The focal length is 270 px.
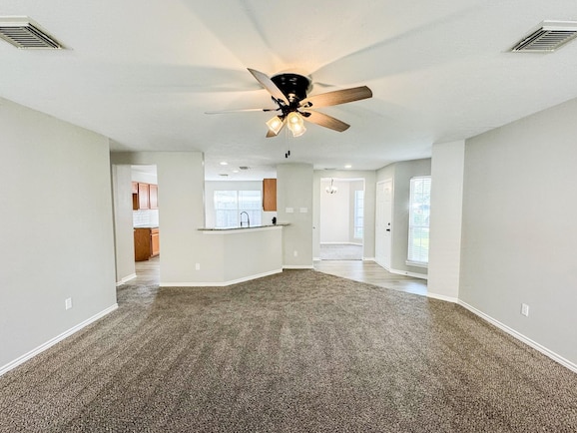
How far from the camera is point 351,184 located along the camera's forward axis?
10.1m

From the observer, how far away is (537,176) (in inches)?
108

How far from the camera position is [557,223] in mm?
2520

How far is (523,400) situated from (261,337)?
2.30 meters

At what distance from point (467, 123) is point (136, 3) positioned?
331 centimetres

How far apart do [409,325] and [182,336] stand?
105 inches

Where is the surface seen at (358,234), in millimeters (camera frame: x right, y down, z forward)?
(2645, 705, 10082)

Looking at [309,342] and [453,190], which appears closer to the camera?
[309,342]

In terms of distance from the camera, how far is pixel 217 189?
392 inches

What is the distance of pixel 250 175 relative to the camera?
8.20m

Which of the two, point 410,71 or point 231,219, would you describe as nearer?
point 410,71

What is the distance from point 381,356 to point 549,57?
264 centimetres

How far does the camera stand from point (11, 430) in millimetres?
1766

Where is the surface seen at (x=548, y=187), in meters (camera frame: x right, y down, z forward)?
(2.56, -0.29, 2.61)

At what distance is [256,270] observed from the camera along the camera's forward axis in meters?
5.53

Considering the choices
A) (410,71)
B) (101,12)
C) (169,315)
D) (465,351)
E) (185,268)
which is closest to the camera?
(101,12)

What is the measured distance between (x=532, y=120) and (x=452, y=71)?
5.36ft

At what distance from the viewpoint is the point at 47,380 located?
229 centimetres

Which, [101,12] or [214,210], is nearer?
[101,12]

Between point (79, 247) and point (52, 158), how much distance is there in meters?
1.07

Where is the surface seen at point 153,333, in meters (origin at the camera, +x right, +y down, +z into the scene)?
(-1.53, 1.33, 3.09)

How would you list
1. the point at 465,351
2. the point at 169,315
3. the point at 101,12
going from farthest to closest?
the point at 169,315, the point at 465,351, the point at 101,12

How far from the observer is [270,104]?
2.61m
